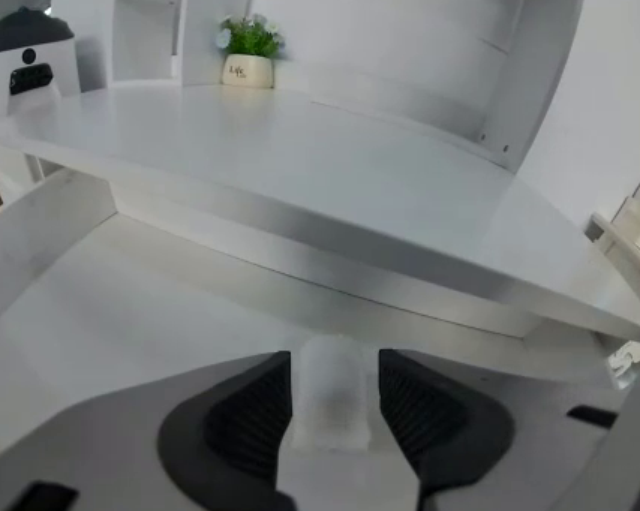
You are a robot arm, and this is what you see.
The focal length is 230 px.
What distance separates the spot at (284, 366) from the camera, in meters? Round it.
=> 0.09 m
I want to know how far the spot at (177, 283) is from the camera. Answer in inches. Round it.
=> 8 in
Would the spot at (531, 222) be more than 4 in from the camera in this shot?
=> yes
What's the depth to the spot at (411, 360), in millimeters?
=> 83 mm
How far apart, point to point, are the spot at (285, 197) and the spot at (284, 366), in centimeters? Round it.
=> 7 cm
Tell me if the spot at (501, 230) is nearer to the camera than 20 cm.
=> yes
